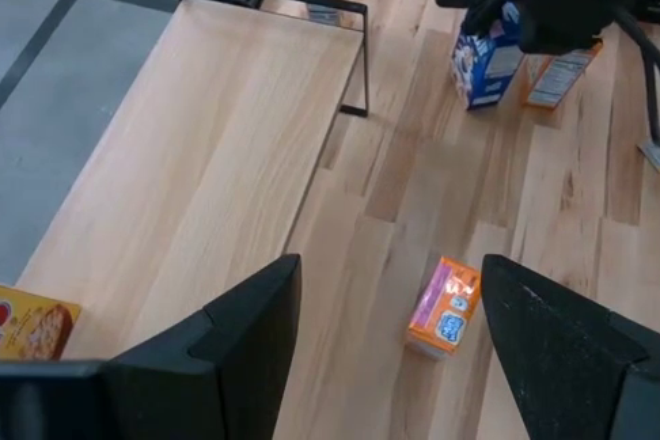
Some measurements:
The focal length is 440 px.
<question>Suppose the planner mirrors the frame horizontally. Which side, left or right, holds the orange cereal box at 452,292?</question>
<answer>left</answer>
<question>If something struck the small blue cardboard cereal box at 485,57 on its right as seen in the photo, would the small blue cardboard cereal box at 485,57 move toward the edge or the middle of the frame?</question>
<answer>the middle</answer>
